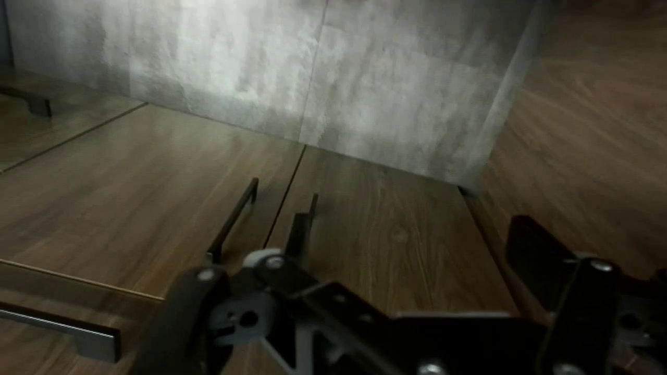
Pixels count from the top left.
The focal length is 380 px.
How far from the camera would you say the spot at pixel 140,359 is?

Estimated at 7.9 cm.

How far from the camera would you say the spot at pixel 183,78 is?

Estimated at 98.6 cm.

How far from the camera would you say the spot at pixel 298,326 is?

Estimated at 9.6 cm.

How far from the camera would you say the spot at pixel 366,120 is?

Estimated at 100.1 cm.

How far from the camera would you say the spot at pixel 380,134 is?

Estimated at 101.6 cm.

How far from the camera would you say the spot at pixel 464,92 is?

Estimated at 95.4 cm.

